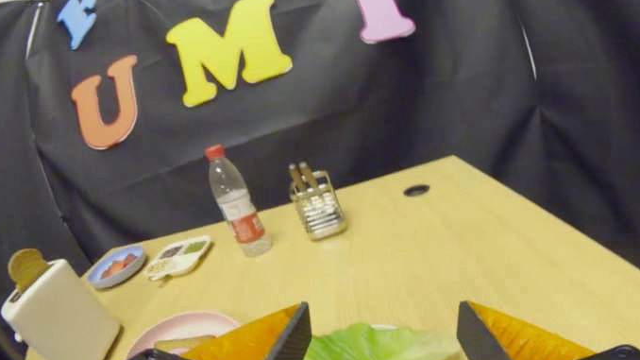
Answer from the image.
> What is the depth value of the surface at (272, 214)? No need to be exact. Don't use digits.
Seventy-three centimetres.
> The white divided dish located at (178, 257) — depth? No need to be exact. Don't use digits.
Sixty-two centimetres.
> I'd like the distance from the camera to the pink plate located at (181, 328). No need to be exact. Don't use digits.
Thirty-four centimetres.
> which is nearer, the surface at (590, 247) or the surface at (463, 173)
The surface at (590, 247).
> What's the camera's distance to the wooden table located at (497, 261)? No need to be exact. Don't use digits.
Thirty-two centimetres.
> In this picture, how far from the camera is the surface at (602, 167)? No need to be exact. Don't use digits.
Fifty-four centimetres.
> Give me the range from the camera to the surface at (135, 145). No need to be exact. Don't use digits.
Eighty-nine centimetres.
> I'd like the distance from the camera to the surface at (466, 270). No need to be exact. Don't use digits.
Thirty-three centimetres.
